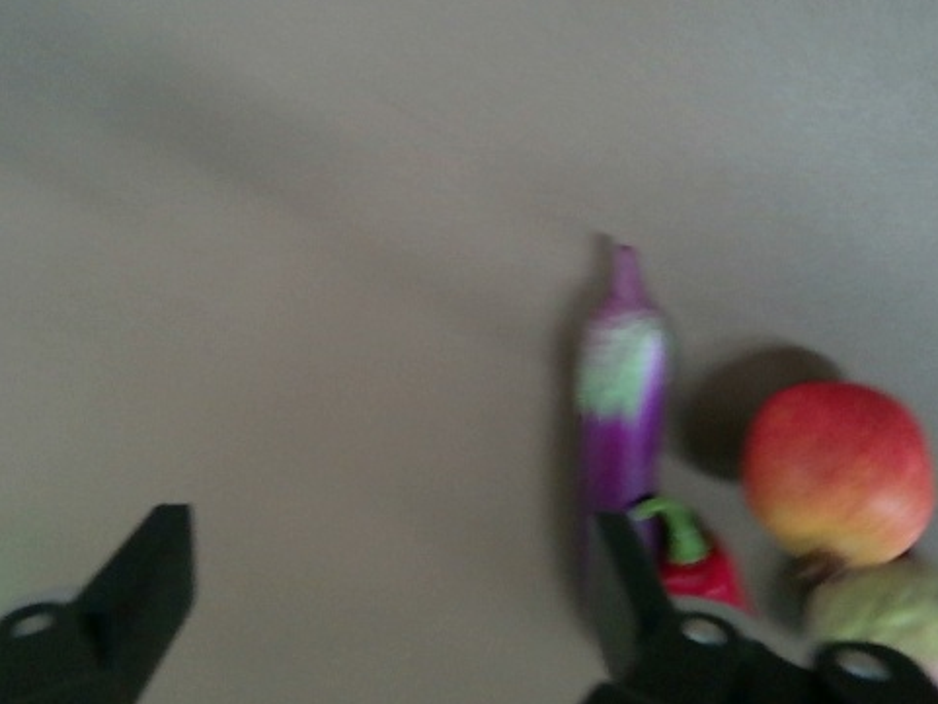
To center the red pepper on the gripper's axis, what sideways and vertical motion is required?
right 13.5 cm and down 9.8 cm
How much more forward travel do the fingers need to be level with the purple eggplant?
16.6 cm
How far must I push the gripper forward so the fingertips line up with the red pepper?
19.4 cm
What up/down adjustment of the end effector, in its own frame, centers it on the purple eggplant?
up 1.5 cm
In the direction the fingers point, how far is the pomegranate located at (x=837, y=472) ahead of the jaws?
14.0 cm
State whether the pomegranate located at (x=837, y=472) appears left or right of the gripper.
right
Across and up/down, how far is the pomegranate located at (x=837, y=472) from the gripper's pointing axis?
right 17.3 cm and down 3.1 cm
